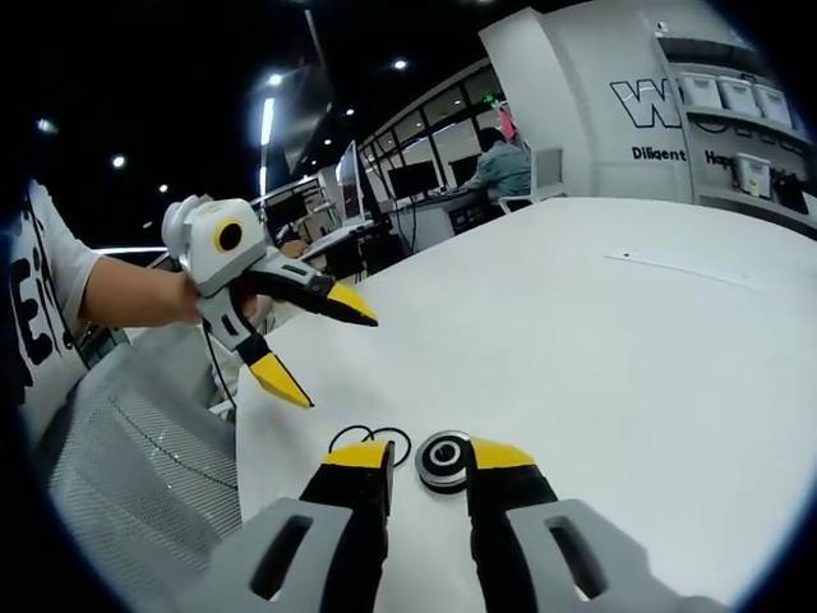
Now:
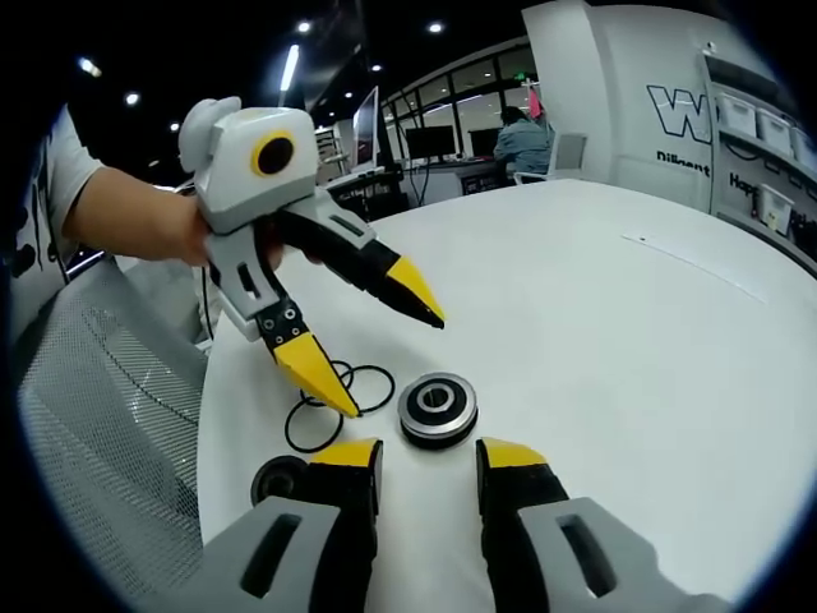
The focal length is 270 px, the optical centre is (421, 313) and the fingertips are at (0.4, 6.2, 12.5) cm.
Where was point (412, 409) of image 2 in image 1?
[427, 464]
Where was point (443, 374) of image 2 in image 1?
[450, 432]
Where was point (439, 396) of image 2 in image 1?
[448, 451]
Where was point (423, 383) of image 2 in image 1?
[434, 441]
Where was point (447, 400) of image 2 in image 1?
[454, 454]
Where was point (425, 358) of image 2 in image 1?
[430, 410]
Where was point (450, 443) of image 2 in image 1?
[459, 488]
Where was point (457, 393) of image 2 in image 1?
[462, 448]
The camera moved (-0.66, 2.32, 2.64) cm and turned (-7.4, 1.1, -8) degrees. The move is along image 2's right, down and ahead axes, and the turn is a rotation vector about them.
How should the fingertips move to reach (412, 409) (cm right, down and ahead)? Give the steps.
Match in image 1: (427, 464)
Lens distortion: too large to triangulate
Depth by eye ≈ 13.2 cm
Right of the camera ≈ -0.4 cm
Down from the camera ≈ 4.9 cm
From the fingertips = (right, down, depth) − fingertips = (-0.4, 4.9, 13.2) − (0.4, 6.2, 12.5) = (-0.8, -1.3, 0.7) cm
Would the fingertips close on that exact spot? maybe
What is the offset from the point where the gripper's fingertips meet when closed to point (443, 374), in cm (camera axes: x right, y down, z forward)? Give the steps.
Match in image 1: (450, 432)
Lens distortion: too large to triangulate
Depth by eye ≈ 14.7 cm
Right of the camera = (x − centre x) × depth ÷ focal length = (443 − 421) × 14.7 ÷ 270 = 1.2 cm
Down from the camera = (y − centre y) × depth ÷ focal length = (374 − 313) × 14.7 ÷ 270 = 3.3 cm
From the fingertips = (right, down, depth) − fingertips = (1.2, 3.3, 14.7) − (0.4, 6.2, 12.5) = (0.8, -2.9, 2.2) cm
Would the fingertips close on that exact spot? no
